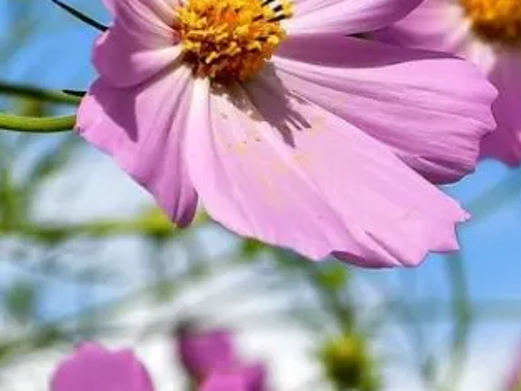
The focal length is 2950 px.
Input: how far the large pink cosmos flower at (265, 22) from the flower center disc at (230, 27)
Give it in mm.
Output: The actual distance between the large pink cosmos flower at (265, 22) and the flower center disc at (230, 27) is close to 8mm.
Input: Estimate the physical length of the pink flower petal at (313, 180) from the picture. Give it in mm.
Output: Along its longest axis, the pink flower petal at (313, 180) measures 37mm.
